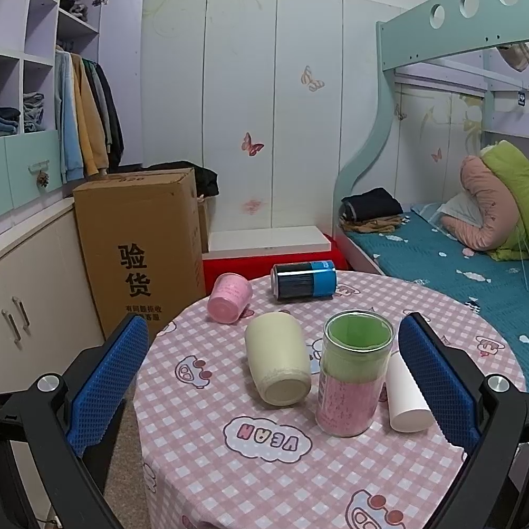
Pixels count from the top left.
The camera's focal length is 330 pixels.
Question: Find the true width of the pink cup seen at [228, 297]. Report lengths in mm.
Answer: about 63 mm

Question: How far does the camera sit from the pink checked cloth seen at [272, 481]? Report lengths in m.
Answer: about 0.245 m

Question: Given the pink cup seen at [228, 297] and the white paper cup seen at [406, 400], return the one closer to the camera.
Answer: the white paper cup

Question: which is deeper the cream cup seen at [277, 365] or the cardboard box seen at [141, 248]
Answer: the cardboard box

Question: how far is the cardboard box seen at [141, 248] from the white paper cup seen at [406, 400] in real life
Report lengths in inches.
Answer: about 41.5 in

